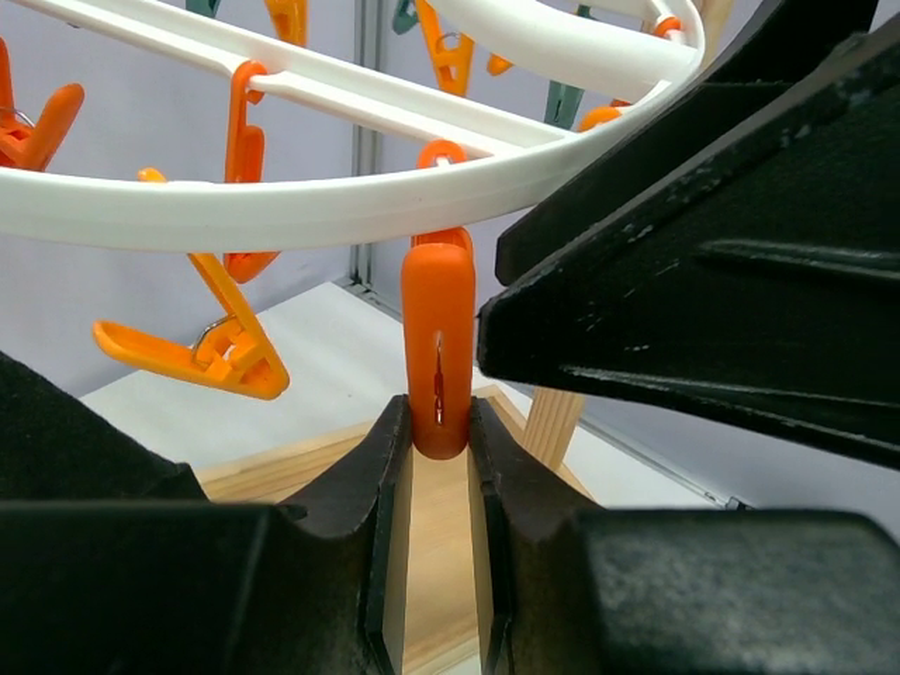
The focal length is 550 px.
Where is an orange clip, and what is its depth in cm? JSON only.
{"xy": [439, 263], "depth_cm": 10.9}
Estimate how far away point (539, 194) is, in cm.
13.6
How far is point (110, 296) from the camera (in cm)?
60.0
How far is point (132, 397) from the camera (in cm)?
63.0
